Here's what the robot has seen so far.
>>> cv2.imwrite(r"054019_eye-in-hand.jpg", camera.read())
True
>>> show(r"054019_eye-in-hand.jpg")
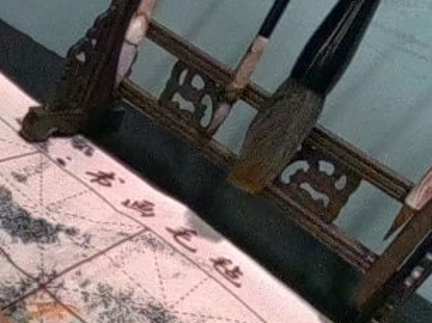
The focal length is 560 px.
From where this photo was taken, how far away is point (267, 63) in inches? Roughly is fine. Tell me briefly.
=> Approximately 19 in.
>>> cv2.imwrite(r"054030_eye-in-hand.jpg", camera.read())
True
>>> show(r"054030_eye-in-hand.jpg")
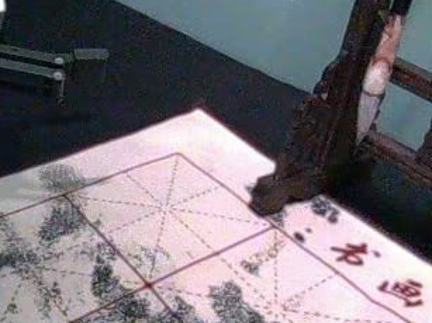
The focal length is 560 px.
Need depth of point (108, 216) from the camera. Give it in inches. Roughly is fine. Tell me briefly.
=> Close to 14 in.
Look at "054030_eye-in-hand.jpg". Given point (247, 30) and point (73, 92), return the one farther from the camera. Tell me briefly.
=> Point (247, 30), by depth.
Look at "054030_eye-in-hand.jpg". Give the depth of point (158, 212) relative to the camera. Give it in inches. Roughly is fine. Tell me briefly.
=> Its depth is about 14 in.
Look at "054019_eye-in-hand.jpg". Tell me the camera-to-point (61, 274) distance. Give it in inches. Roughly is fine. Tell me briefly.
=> Somewhere near 11 in.
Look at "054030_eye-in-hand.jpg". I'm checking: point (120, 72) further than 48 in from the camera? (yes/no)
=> no
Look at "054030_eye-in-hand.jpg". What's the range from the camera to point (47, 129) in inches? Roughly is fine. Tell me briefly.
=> 17 in, roughly.
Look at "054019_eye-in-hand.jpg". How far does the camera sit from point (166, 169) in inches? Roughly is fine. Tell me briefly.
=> It's about 17 in away.
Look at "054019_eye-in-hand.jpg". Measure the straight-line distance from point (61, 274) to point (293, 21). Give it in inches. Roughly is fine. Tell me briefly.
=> Just about 11 in.
